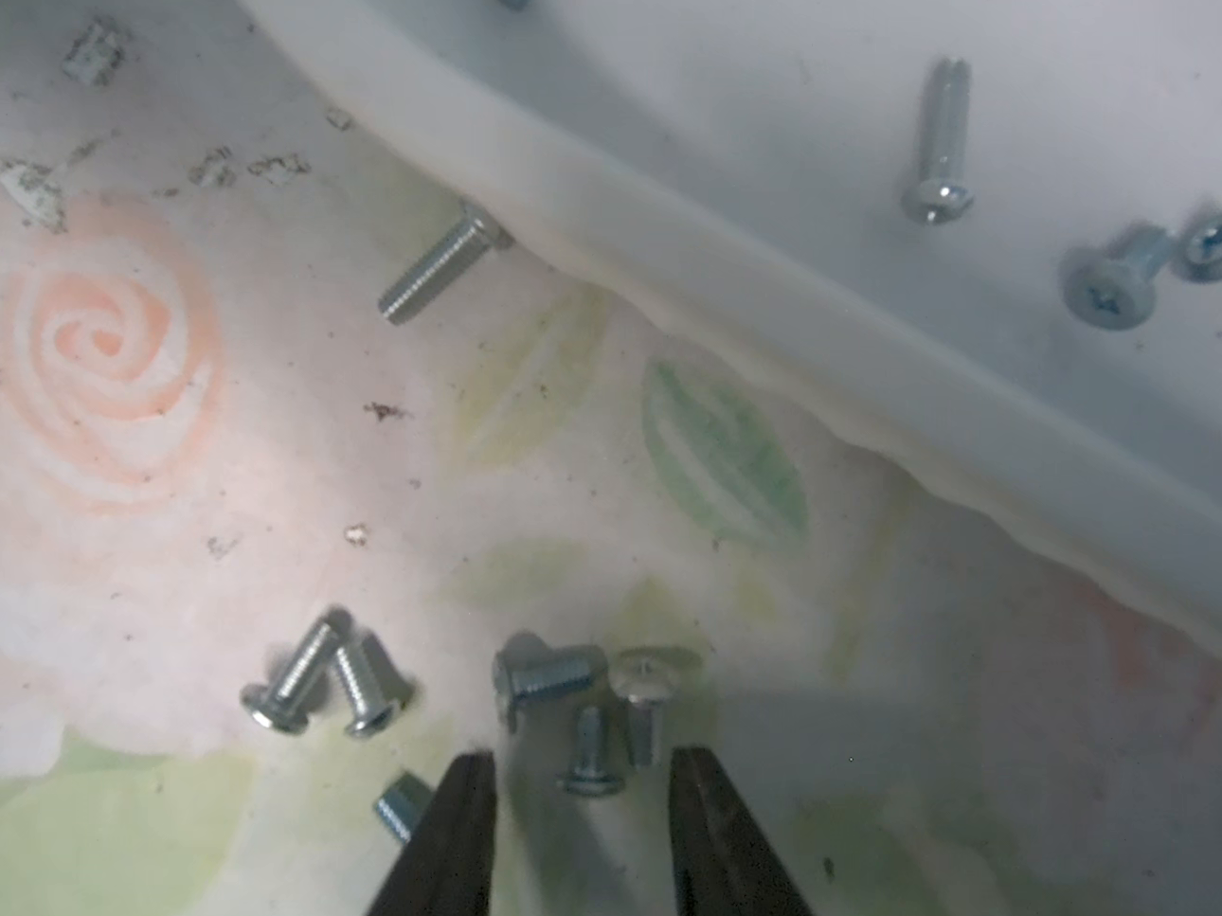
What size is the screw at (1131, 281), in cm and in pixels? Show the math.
Physical size ≈ 1.9 cm
Edge pixels: (1076, 316), (1173, 255)
Size in the image = √((1173 − 1076)² + (316 − 255)²) = 115 px
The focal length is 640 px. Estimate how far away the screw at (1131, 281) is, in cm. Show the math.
Distance from the camera = focal length × physical size ÷ size in the image = 640 × 1.9 ÷ 115 = 10.6 cm
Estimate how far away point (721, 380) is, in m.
0.107
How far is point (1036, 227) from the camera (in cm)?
10.5
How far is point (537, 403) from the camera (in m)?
0.108
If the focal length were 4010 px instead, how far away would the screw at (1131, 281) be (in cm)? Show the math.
Distance from the camera = focal length × physical size ÷ size in the image = 4010 × 1.9 ÷ 115 = 66.3 cm
